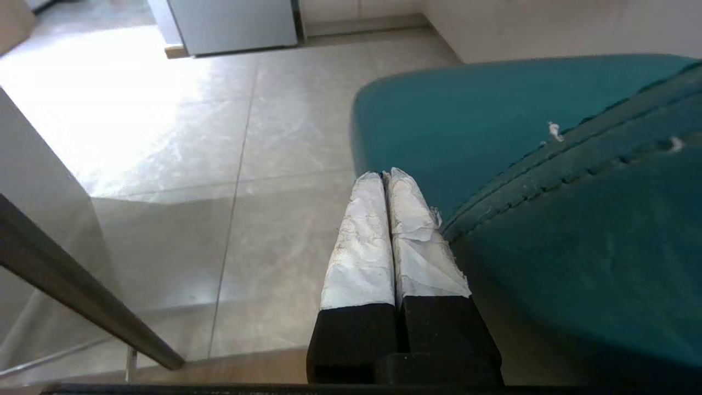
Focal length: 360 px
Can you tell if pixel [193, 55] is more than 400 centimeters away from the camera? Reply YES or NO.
NO
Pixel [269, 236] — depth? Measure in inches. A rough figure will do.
around 40 inches
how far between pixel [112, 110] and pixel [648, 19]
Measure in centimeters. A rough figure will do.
around 187 centimeters
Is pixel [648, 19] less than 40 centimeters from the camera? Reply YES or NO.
NO
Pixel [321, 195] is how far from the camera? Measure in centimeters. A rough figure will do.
around 112 centimeters
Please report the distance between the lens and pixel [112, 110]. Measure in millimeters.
around 1578 millimeters
